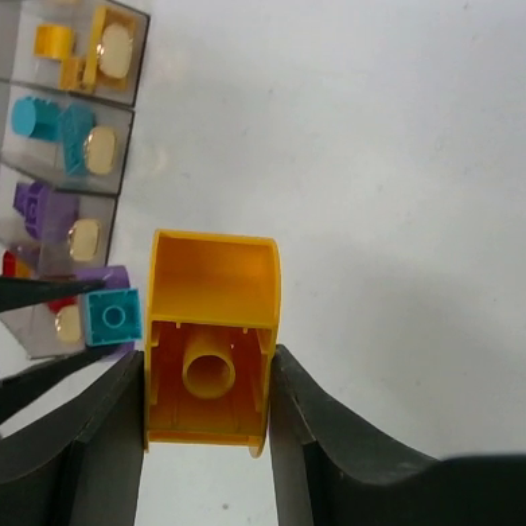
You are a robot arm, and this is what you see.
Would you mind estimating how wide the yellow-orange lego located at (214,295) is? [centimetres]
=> 3 centimetres.
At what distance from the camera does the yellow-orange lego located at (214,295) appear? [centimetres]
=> 14 centimetres.
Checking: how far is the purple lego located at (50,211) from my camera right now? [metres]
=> 0.45 metres.
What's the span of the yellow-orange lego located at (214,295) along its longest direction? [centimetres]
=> 6 centimetres.
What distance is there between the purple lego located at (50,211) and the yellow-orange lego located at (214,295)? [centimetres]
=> 35 centimetres.
